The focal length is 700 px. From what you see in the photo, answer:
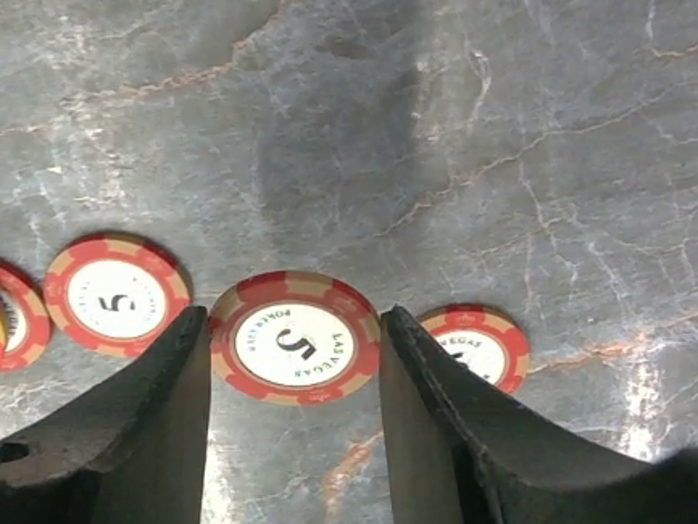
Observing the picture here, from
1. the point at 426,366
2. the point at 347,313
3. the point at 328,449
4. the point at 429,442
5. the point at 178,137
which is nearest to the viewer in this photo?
the point at 429,442

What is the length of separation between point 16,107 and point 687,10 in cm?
15.2

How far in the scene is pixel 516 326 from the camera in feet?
0.655

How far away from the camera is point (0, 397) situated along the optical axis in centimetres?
20.8

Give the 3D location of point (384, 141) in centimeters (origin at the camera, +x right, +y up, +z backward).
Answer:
(0.8, 2.9, -16.7)

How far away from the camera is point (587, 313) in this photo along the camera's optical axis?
0.199 m

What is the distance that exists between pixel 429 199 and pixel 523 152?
0.025 metres

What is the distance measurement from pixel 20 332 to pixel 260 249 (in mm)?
73

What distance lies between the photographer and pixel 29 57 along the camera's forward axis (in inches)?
5.95

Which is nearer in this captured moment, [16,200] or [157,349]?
[157,349]

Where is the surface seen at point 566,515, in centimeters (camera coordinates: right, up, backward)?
(1.4, -1.7, -4.8)

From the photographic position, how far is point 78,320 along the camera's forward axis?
0.189 m

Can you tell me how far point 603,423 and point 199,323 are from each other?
14.8cm

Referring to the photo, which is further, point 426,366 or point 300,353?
point 300,353

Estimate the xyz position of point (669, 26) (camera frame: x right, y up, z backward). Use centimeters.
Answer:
(7.0, 5.2, -15.5)

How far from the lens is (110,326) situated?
19.1cm

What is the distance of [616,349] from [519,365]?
28 millimetres

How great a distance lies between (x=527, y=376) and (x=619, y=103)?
3.34 inches

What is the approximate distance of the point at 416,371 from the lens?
10.5 centimetres

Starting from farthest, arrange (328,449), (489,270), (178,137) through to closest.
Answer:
(328,449) → (489,270) → (178,137)

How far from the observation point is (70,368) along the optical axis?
0.202 meters

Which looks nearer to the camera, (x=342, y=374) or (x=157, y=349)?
(x=157, y=349)

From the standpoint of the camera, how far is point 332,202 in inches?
6.91
